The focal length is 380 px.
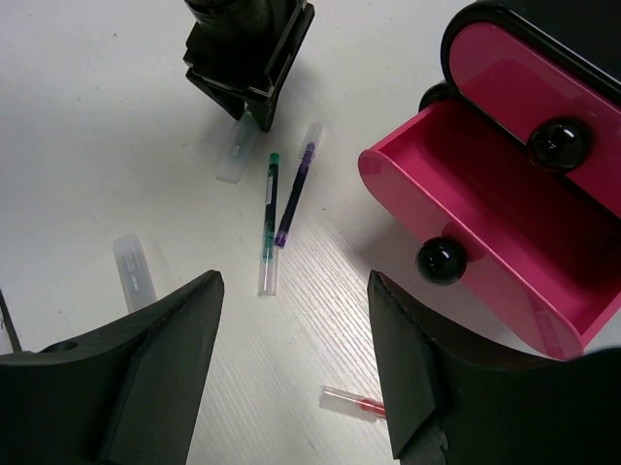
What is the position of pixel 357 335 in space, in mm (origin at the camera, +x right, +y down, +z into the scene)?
(38, 80, 310)

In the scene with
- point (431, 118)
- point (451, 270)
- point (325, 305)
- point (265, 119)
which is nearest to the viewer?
point (451, 270)

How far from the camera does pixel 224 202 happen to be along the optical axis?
0.36 meters

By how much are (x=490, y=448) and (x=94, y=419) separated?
2.52 inches

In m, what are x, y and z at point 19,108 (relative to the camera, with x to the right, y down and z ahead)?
(-0.319, -0.142, 0.412)

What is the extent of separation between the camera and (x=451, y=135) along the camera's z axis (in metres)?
0.29

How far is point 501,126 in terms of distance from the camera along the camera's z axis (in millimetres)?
245

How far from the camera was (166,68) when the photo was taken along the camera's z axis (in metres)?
0.43

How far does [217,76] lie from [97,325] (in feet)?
0.75

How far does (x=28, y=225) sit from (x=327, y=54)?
360 mm

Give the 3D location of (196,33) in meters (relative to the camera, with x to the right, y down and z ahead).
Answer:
(-0.093, -0.166, 0.305)

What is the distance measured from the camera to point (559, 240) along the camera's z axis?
0.858 feet

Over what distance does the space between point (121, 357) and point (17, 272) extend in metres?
0.34

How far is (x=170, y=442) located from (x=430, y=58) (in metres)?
0.46

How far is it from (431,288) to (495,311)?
83 mm

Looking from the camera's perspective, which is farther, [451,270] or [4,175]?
[4,175]

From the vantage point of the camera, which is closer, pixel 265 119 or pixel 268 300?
pixel 268 300

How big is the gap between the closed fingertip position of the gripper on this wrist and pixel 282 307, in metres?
0.18

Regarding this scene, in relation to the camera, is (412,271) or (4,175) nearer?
(412,271)

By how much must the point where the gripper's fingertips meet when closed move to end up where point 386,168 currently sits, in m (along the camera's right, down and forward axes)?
(0.056, -0.062, 0.099)

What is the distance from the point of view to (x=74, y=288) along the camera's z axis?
0.33m

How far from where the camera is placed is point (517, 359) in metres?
0.07

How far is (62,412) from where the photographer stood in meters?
0.06

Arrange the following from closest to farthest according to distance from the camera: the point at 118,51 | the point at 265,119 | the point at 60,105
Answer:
the point at 265,119
the point at 60,105
the point at 118,51

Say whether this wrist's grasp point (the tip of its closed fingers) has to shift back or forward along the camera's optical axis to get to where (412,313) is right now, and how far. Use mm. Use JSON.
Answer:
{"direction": "back", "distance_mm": 49}

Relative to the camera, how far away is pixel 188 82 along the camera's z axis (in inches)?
16.74

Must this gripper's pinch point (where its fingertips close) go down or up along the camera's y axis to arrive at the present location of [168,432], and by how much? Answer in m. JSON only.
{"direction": "down", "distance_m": 0.032}
